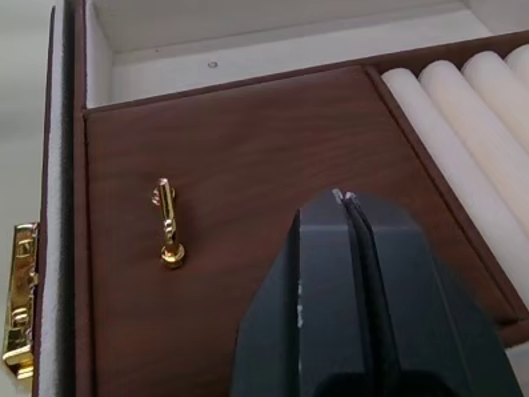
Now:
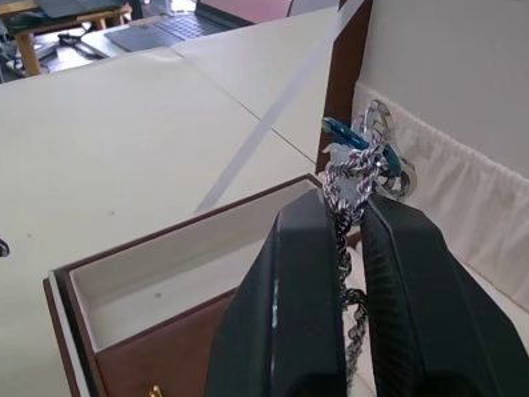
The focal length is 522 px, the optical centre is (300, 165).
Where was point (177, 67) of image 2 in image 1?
out of view
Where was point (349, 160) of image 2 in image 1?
moved
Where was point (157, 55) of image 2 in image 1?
out of view
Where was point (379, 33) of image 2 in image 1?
out of view
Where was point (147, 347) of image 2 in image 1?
[169, 117]
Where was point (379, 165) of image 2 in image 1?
moved
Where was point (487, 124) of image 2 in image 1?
out of view
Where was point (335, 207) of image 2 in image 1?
on the gripper
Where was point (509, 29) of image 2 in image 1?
out of view
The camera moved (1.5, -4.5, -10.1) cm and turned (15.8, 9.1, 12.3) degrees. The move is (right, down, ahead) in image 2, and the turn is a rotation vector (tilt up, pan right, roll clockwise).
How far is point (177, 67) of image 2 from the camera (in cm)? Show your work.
Same point in image 1: out of view, so can't triangulate
Depth: about 63.9 cm
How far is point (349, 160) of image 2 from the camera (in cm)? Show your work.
Same point in image 1: it moved, so can't triangulate
Depth: about 9.9 cm
